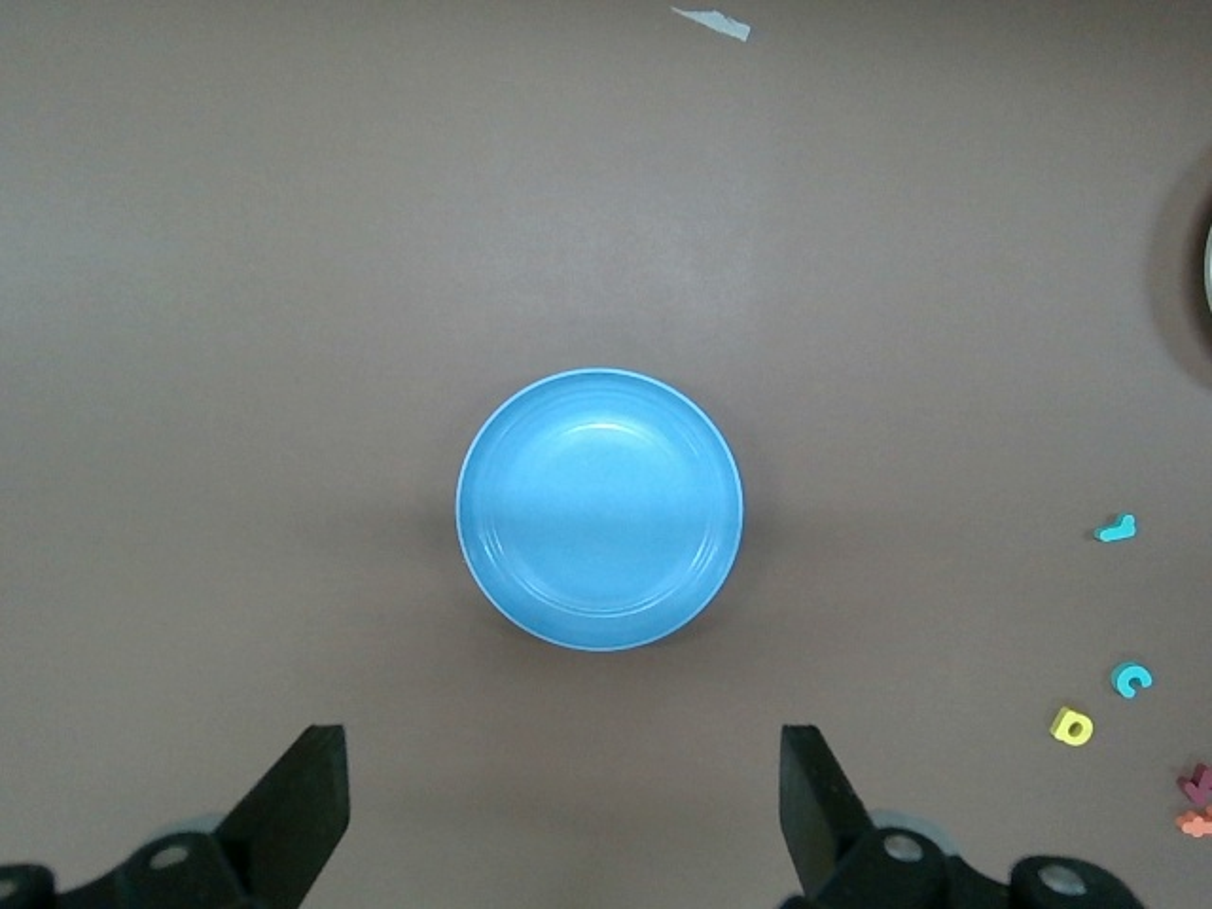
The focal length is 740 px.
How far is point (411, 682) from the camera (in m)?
0.546
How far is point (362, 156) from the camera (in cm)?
49.9
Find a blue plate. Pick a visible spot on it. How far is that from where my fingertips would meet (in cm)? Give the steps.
Where the fingertips would meet: pixel (565, 740), depth ≈ 16.4 cm
Blue plate: pixel (599, 506), depth ≈ 52.3 cm
Ahead = object depth − fingertip depth = 52.3 − 16.4 = 35.9 cm
Right of the fingertips ≈ 0.1 cm
Down from the fingertips ≈ -3.1 cm
Distance = √(ahead² + right² + down²) = √(35.9² + 0.1² + (-3.1)²) = 36.0 cm
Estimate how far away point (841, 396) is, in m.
0.516
